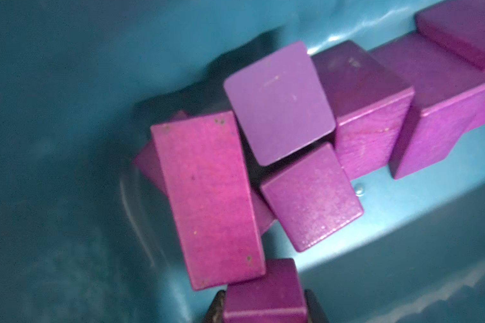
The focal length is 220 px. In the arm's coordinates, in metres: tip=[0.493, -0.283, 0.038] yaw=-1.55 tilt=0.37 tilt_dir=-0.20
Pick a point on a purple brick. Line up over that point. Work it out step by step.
Purple brick: pixel (264, 299)
Going straight down, the gripper lands at: (269, 300)
Error right in the image ≈ -0.003 m
Error up in the image ≈ 0.016 m
Image right, in the arm's axes = (cos(yaw), sin(yaw)) = (cos(-1.55), sin(-1.55)) = (0.021, -1.000)
Image up, in the arm's axes = (-sin(yaw), cos(yaw)) = (1.000, 0.021)
Move = error right × image right + error up × image up = -0.003 × (0.021, -1.000) + 0.016 × (1.000, 0.021) = (0.016, 0.003) m
Goal = tip + move = (0.493, -0.283) + (0.016, 0.003) = (0.509, -0.280) m
Distance to move = √(0.016² + 0.003²) = 0.016 m
Already lined up (within 0.02 m)? 0.016 < 0.02, so yes
